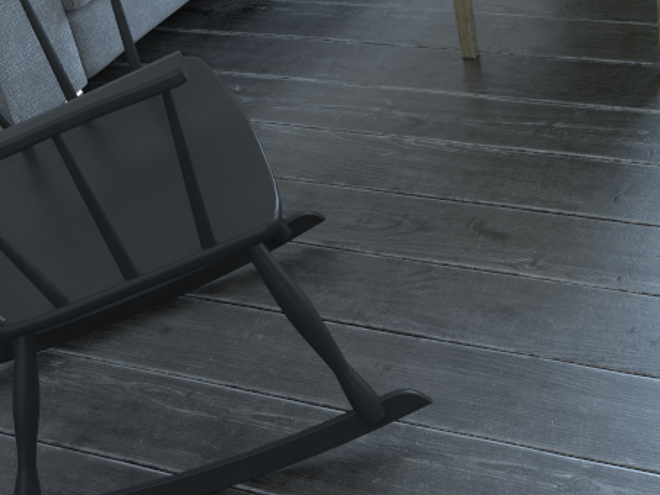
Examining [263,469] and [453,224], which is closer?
[263,469]

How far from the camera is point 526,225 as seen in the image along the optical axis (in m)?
2.11

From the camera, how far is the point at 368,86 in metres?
2.61

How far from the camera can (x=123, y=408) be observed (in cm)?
194

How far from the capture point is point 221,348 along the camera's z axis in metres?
2.01

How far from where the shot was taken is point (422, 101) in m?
2.51

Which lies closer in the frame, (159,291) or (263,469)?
(263,469)

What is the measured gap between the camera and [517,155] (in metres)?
2.29

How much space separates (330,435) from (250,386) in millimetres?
212

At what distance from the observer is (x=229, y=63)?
2.81m

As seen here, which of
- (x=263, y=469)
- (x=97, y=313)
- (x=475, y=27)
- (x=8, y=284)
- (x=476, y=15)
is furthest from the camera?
(x=476, y=15)

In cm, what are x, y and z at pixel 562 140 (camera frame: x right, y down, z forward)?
(42, -19, 230)

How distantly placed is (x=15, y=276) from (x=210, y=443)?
376 mm

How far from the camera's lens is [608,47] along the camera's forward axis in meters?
2.55

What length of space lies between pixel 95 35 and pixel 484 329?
117 cm

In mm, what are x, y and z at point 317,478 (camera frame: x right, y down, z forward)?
(-14, 306, 1739)

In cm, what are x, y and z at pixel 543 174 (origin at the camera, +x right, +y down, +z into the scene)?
(37, -13, 222)

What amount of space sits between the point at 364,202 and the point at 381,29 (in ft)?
2.22

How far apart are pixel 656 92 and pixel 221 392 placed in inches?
40.4

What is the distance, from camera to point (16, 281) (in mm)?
1642

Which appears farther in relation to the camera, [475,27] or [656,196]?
[475,27]

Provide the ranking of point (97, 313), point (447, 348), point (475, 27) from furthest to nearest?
point (475, 27) > point (97, 313) > point (447, 348)

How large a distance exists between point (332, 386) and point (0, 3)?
1044 millimetres
